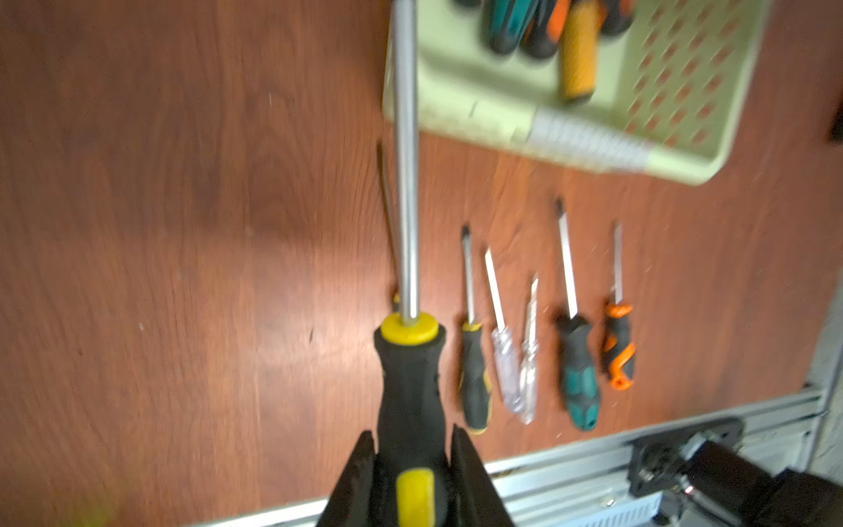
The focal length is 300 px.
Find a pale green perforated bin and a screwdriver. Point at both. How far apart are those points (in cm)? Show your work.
Pale green perforated bin: at (657, 121), depth ~ 21.6 cm
Screwdriver: at (581, 390), depth ~ 26.6 cm
Offset in the image plane ~ 20.6 cm
Depth offset = 26.6 - 21.6 = 5.0 cm
Straight-line distance = sqrt(offset in the image plane**2 + depth offset**2) = sqrt(20.6**2 + 5.0**2) = 21.2 cm
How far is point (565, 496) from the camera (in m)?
0.322
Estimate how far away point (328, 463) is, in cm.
23.0
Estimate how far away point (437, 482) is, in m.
0.073
